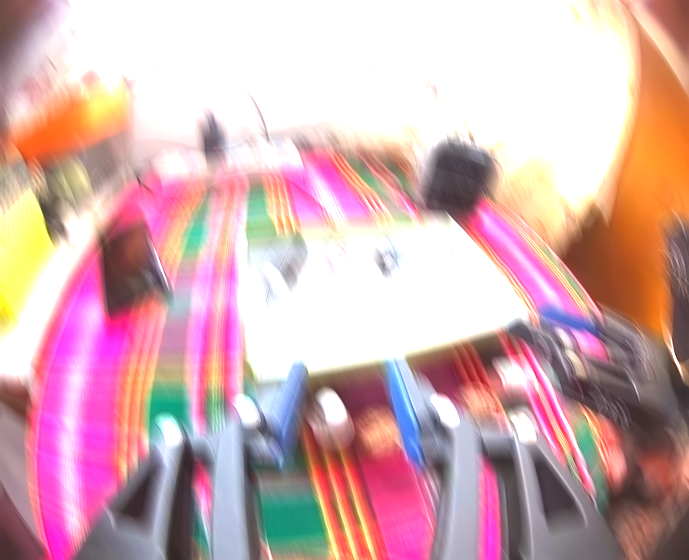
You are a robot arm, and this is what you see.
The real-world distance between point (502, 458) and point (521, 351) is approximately 8.1 inches.
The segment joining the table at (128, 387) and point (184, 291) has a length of 4.1 inches.
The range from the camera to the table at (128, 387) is 5.6 inches.
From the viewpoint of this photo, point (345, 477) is 5.3 inches away.
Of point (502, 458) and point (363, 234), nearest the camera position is point (502, 458).
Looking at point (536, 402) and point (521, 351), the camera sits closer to point (536, 402).
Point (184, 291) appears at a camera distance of 8.4 inches.
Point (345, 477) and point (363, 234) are 8.7 inches apart.
